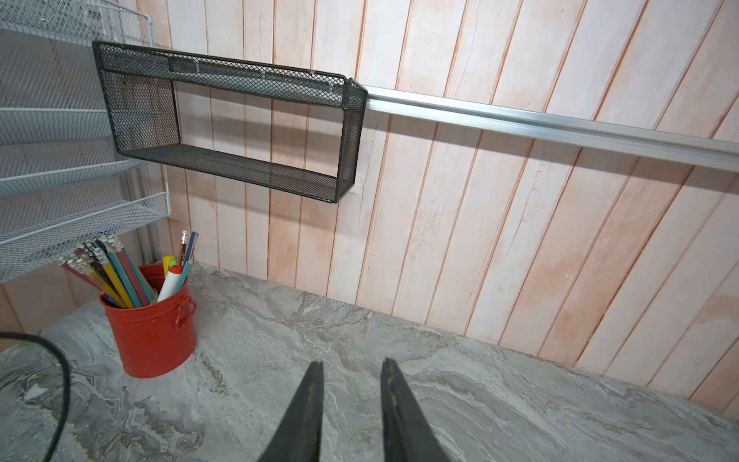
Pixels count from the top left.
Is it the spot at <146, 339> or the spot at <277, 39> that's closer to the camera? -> spot at <146, 339>
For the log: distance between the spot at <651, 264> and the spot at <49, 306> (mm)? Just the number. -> 1018
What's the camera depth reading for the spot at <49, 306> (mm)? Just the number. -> 452
